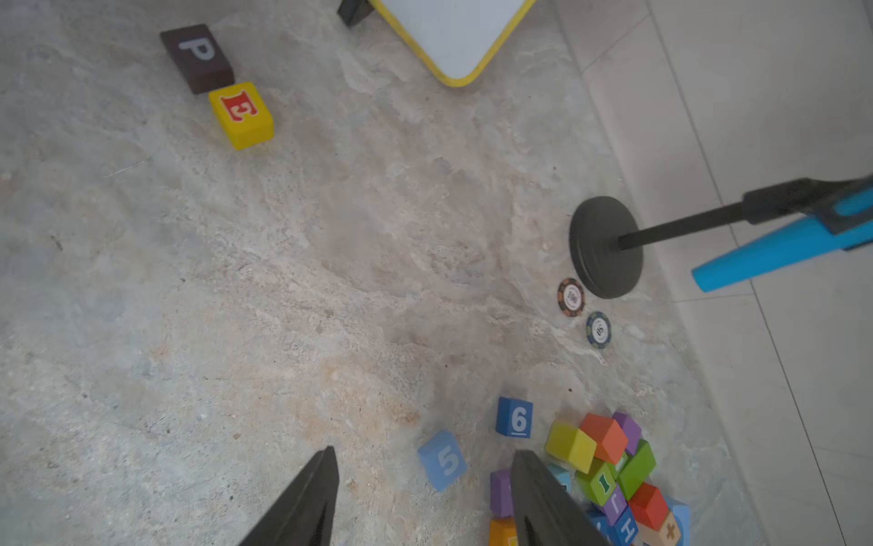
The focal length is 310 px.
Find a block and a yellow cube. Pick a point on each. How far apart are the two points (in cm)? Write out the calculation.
Block: pixel (198, 58), depth ≈ 20.9 cm
Yellow cube: pixel (241, 110), depth ≈ 21.1 cm
Offset across the image ≈ 4.2 cm
Depth offset = 21.1 − 20.9 = 0.2 cm
Straight-line distance = √(offset across the image² + depth offset²) = √(4.2² + 0.2²) = 4.2 cm
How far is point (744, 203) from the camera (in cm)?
25.8
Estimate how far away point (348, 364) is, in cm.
24.1
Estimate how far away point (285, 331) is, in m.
0.225
